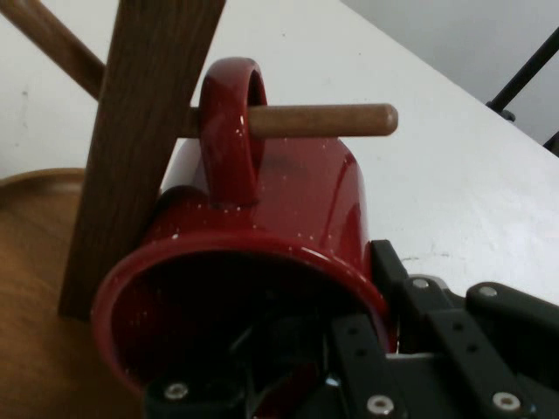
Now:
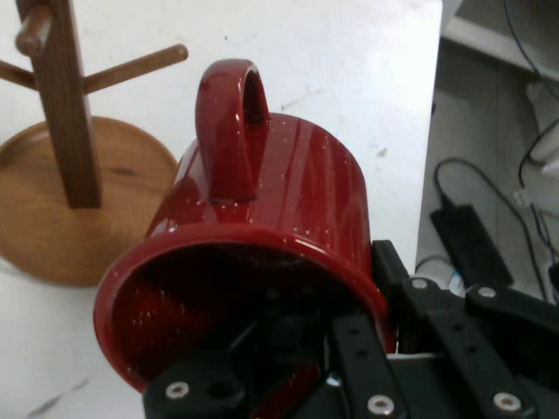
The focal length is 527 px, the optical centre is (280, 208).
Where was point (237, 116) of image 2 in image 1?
moved
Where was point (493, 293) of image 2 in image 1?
on the gripper
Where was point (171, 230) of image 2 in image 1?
moved
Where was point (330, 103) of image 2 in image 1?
[459, 276]
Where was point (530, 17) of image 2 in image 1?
out of view
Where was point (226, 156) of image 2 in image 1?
moved
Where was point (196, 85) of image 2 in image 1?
hidden
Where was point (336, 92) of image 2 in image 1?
[468, 263]
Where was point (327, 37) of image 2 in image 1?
[464, 193]
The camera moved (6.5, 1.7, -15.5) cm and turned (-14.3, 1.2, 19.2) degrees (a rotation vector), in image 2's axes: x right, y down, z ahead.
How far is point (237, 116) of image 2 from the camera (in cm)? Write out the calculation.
In image 1: it moved, so can't triangulate
Depth ≈ 13.7 cm
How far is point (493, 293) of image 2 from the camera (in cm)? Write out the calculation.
In image 1: it moves with the camera, so can't triangulate
Depth ≈ 14.6 cm
